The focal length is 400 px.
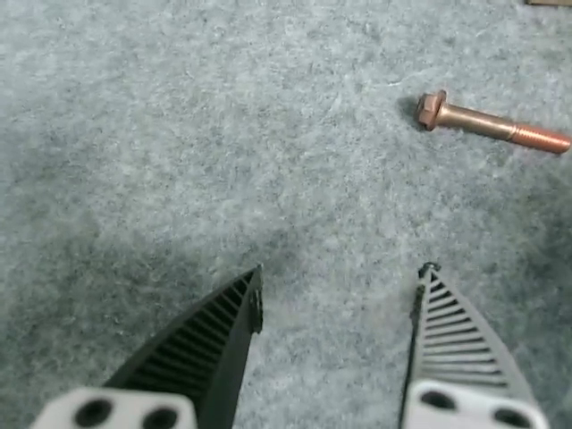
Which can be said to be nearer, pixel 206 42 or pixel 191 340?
pixel 191 340

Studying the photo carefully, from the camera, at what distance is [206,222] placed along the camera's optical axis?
0.646 feet

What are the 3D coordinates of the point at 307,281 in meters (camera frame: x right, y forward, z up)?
(0.010, 0.184, -0.031)

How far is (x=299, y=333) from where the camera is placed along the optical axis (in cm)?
17.7

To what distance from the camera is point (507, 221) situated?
18.9 centimetres

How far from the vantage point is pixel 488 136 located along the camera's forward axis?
20.4cm

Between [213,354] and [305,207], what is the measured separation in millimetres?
111

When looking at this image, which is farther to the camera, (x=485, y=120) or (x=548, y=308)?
(x=485, y=120)

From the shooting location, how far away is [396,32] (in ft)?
0.756

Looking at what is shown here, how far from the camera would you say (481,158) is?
201 mm

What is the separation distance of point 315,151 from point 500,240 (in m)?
0.097

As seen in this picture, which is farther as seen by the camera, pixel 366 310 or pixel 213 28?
pixel 213 28

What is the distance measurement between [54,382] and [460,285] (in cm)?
18.4

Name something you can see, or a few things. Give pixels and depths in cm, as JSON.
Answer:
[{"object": "copper-coloured metal bolt", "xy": [492, 123], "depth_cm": 19.9}]

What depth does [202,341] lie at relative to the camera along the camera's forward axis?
97mm

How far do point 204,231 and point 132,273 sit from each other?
3.8cm

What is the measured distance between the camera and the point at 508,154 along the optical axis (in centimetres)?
20.1

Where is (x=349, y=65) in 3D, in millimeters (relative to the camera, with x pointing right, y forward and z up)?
(35, 225, 82)
